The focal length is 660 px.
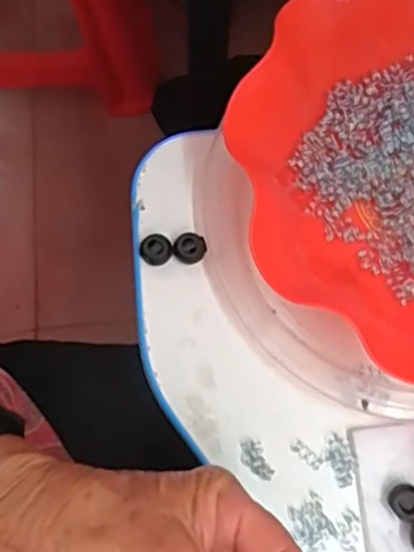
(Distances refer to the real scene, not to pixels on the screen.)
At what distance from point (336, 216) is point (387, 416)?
11.2 cm

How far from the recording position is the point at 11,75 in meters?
1.035

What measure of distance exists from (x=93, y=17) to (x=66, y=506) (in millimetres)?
839

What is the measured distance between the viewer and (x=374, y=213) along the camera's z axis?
37.3cm

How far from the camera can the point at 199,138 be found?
0.386 meters

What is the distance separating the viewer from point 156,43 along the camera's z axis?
1.038 metres

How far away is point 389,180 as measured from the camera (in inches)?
14.74

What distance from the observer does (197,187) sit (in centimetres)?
38.0

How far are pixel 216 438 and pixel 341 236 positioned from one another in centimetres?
13.0

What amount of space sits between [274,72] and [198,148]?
66 millimetres

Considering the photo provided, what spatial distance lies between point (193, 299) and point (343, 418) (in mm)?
102

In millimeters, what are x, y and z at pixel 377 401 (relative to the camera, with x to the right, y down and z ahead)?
(91, 65, 352)

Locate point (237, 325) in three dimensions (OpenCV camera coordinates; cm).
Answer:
(1.7, 2.6, 36.5)

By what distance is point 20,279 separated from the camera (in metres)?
1.062

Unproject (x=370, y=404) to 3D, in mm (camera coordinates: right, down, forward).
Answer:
(86, 66, 349)

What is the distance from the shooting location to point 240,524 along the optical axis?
0.903ft

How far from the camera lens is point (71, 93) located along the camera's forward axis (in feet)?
3.560
